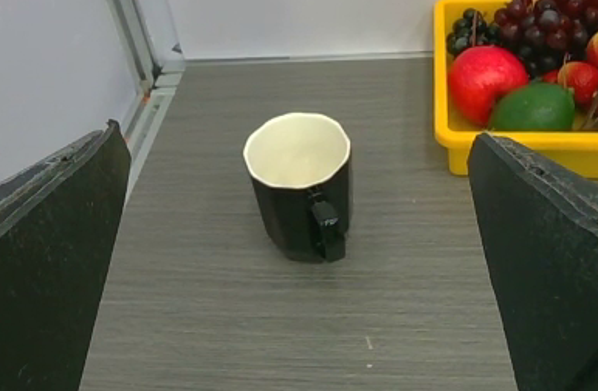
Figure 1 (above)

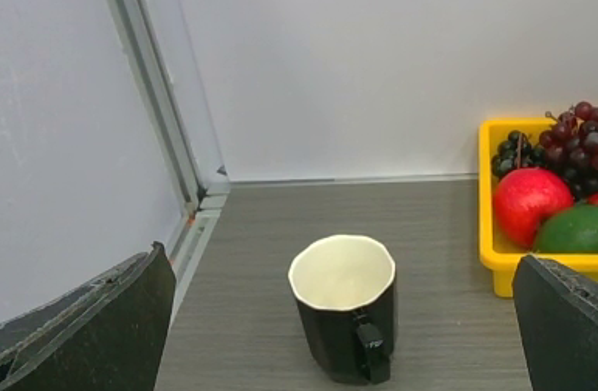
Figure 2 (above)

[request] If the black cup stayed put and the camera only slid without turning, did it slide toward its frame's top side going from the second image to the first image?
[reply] No
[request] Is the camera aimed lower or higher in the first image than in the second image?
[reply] Lower
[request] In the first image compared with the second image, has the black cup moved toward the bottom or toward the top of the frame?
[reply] Toward the top
